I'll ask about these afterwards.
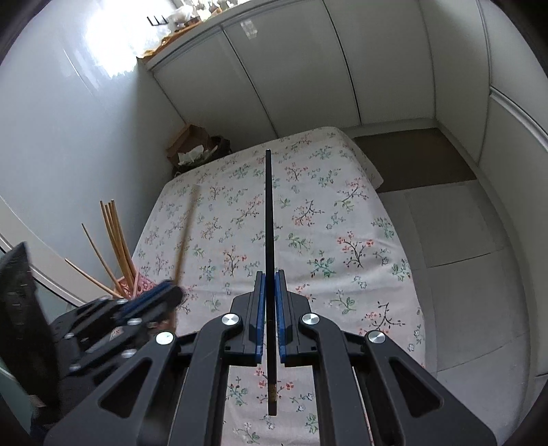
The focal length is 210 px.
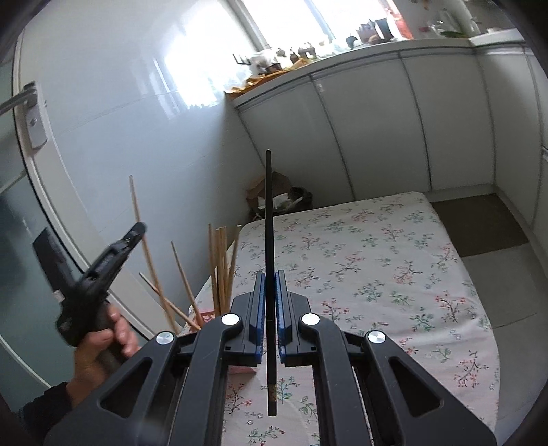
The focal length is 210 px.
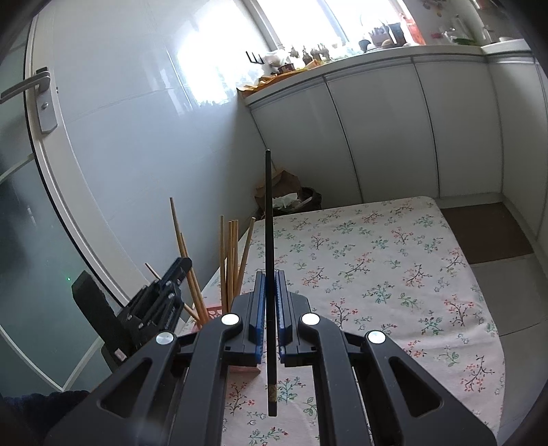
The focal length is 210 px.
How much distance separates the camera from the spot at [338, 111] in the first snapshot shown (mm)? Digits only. 783
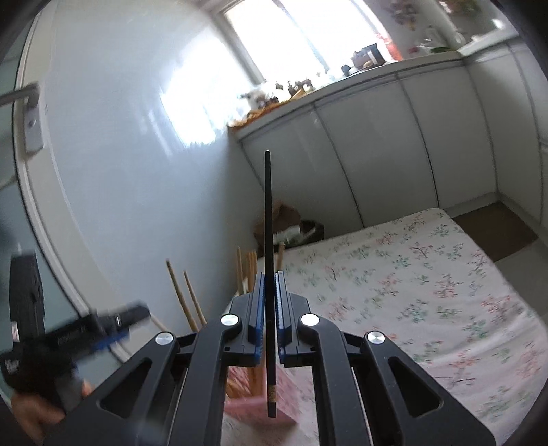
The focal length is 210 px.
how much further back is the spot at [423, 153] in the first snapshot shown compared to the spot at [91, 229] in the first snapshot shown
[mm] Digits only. 223
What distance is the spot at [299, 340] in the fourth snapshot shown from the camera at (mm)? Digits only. 71
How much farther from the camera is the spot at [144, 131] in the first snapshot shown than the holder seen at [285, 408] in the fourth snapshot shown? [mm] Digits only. 504
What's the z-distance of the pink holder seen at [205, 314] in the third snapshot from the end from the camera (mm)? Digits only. 307
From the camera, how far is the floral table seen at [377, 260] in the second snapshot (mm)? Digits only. 364
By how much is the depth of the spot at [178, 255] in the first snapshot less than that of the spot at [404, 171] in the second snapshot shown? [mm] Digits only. 362
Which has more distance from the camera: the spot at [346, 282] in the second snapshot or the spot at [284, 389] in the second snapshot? spot at [346, 282] in the second snapshot
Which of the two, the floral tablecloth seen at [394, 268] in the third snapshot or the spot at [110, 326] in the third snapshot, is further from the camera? floral tablecloth seen at [394, 268] in the third snapshot
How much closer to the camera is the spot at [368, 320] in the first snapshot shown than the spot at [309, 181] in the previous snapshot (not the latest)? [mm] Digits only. 803
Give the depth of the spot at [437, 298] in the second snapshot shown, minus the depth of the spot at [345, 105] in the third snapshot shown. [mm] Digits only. -494
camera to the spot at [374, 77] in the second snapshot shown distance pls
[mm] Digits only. 600
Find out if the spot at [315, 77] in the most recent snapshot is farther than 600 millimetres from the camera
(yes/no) Yes.
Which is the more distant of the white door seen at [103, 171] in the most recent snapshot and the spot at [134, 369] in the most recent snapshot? white door seen at [103, 171] in the most recent snapshot
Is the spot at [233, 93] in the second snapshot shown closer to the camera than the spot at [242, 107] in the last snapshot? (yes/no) Yes.
